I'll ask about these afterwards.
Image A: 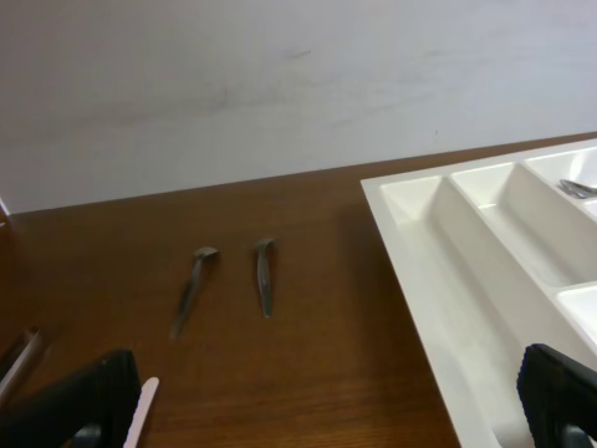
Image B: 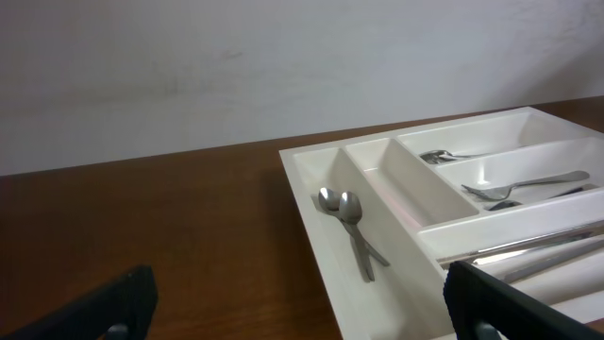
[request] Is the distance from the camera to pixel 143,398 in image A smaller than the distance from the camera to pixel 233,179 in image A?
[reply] yes
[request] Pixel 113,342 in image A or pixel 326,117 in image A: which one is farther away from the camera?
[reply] It would be pixel 326,117 in image A.
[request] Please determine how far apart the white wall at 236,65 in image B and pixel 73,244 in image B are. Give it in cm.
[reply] Around 37.3 centimetres.
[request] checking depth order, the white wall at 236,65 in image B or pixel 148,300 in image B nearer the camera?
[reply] That's pixel 148,300 in image B.
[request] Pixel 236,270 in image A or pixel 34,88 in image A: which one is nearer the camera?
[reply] Should be pixel 236,270 in image A.
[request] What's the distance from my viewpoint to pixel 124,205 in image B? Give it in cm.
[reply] 46.4 centimetres from the camera.
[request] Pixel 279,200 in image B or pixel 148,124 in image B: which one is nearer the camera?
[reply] Pixel 279,200 in image B, I think.
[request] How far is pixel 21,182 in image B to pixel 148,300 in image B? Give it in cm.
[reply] roughly 66.8 centimetres
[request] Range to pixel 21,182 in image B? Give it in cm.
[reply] 56.1 centimetres.
